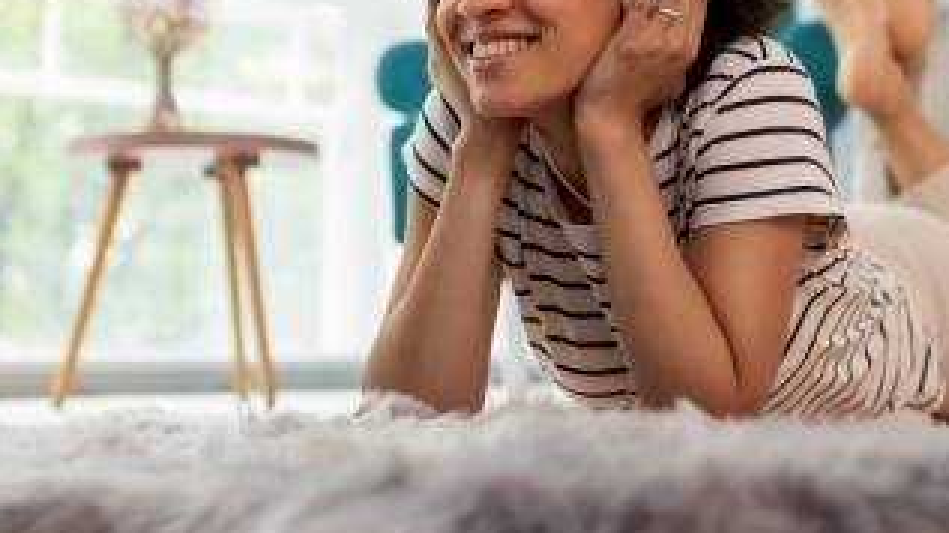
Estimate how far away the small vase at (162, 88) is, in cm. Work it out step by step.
Edges: (169, 52), (162, 132)
Actual size ≈ 15.7 cm
Size in pixels = √((169 - 162)² + (132 - 52)²) = 80 px
Focal length ≈ 1640 px
Depth = focal length × actual size / size in pixels = 1640 × 15.7 / 80 = 321.9 cm
